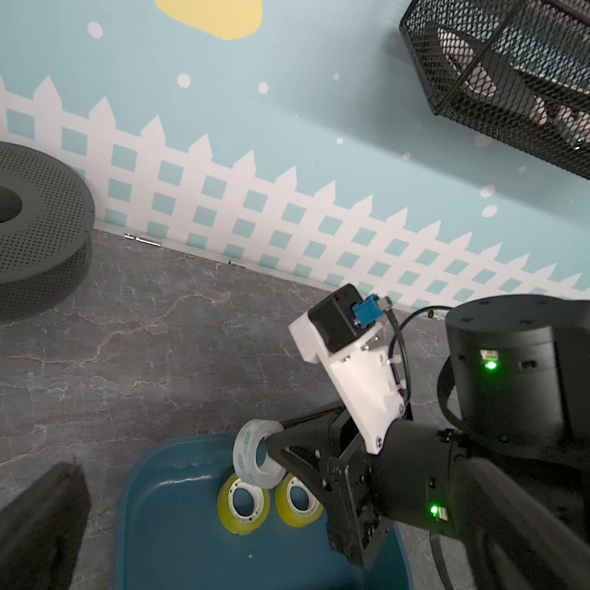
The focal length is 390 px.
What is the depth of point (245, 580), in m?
0.340
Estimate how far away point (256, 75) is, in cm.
43.1
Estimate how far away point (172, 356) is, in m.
0.449
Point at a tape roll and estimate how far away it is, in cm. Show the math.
Pixel: (242, 524)
Edge pixels: (218, 495), (264, 520)
Size in the image = sqrt((264 - 218)^2 + (520 - 495)^2) = 52 px
Actual size ≈ 4.9 cm
Depth = focal length * actual size / size in the image = 390 * 4.9 / 52 = 36.8 cm
